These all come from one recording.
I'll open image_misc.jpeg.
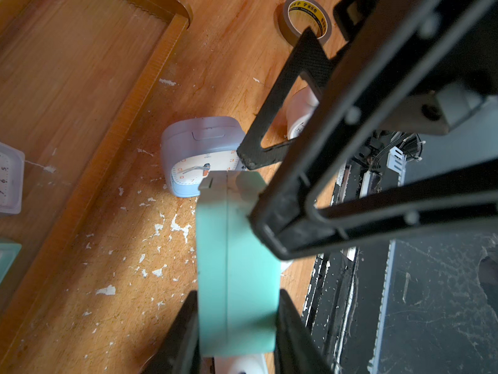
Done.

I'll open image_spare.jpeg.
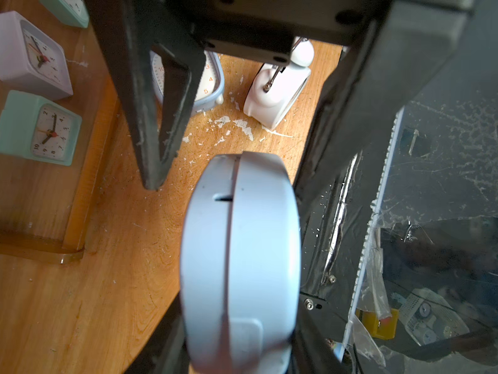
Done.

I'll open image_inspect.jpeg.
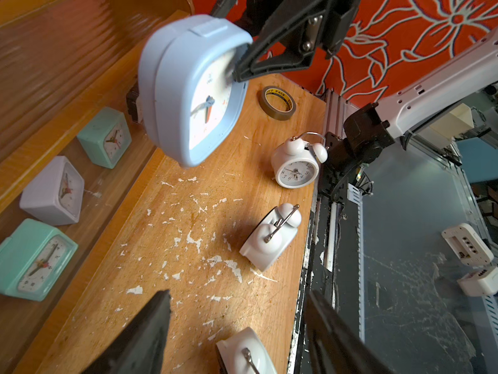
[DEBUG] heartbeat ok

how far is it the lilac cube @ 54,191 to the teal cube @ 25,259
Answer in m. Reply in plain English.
It comes to 0.06 metres.
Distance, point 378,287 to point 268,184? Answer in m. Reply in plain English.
The distance is about 0.27 metres.
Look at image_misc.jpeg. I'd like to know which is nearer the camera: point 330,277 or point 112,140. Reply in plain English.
Point 112,140.
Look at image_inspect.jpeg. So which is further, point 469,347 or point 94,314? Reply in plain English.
Point 469,347 is deeper.
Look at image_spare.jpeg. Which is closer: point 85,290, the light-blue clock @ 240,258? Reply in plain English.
That would be the light-blue clock @ 240,258.
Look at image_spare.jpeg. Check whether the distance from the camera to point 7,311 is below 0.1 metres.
No
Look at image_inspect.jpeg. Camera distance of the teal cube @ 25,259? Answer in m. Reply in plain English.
Looks like 0.18 metres.
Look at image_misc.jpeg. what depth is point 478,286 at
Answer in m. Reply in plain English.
It's about 0.39 metres away.
